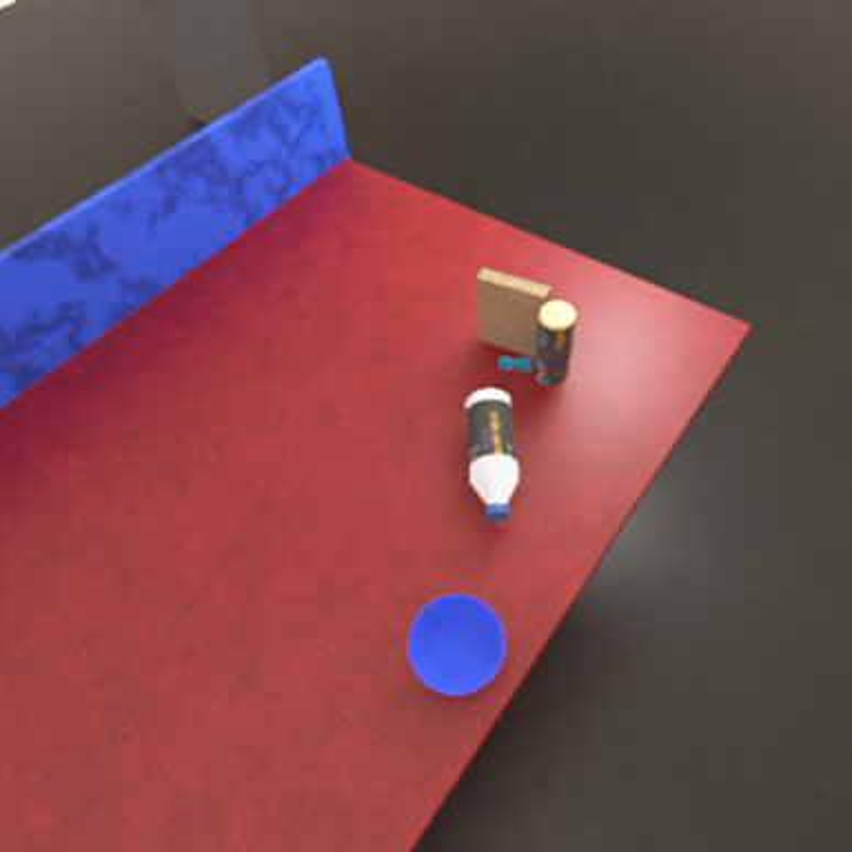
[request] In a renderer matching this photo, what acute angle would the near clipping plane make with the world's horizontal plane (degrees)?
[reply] 35
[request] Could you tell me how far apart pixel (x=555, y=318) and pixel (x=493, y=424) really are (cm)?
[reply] 17
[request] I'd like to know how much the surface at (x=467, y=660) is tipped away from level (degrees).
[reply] 1
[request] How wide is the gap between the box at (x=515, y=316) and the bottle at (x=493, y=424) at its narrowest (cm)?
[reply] 12
